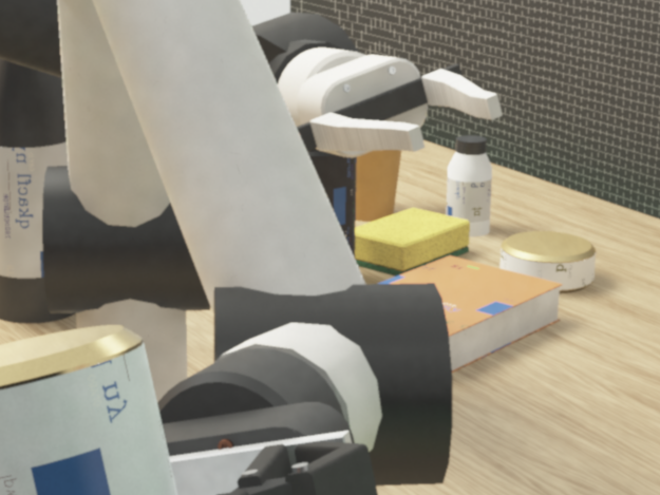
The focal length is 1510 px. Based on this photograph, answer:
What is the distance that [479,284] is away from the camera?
4.133 ft

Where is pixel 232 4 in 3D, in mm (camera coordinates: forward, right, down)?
(671, -43, -108)

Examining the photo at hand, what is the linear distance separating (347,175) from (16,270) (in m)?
0.296

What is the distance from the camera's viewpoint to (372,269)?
1.395 meters

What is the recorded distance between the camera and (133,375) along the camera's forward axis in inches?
14.77

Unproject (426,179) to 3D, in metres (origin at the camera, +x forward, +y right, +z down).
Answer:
(1.710, 0.109, -0.077)

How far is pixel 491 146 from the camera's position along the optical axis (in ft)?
6.207

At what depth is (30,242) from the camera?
4.031 ft

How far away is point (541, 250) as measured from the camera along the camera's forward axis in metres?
1.344

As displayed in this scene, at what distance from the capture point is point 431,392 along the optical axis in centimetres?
56.9

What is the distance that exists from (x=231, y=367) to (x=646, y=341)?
2.572 ft

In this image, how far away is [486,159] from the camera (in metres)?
1.491

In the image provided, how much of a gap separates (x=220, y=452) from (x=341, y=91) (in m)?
0.519

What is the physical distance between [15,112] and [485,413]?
17.36 inches

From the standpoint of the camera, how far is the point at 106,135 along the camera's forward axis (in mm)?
770

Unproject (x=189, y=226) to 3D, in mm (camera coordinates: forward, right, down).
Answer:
(626, -58, -9)

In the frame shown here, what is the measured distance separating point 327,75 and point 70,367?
62.7 centimetres

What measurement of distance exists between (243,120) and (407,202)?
99.9 centimetres
